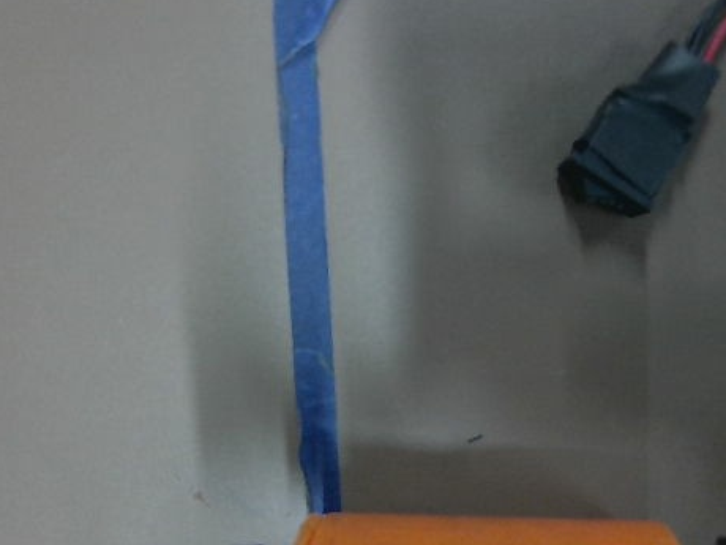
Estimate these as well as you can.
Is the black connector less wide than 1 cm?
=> no
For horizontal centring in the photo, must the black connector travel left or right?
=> left
